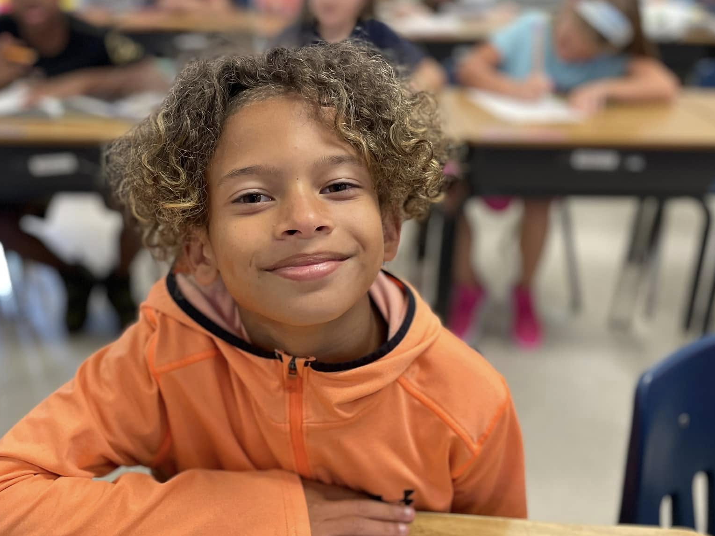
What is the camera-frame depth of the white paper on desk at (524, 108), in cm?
227.0
